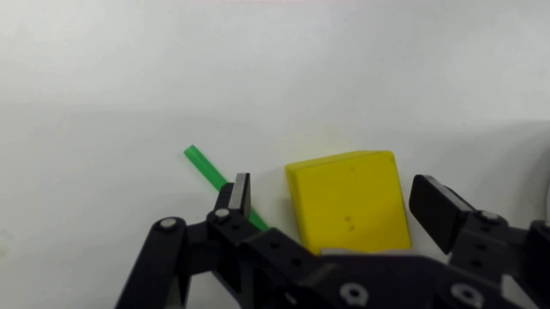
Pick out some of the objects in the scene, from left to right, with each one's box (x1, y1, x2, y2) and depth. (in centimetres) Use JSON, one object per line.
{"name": "green plastic straw", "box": [183, 145, 268, 230], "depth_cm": 19.8}
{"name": "yellow cube", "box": [286, 151, 411, 254], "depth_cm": 15.4}

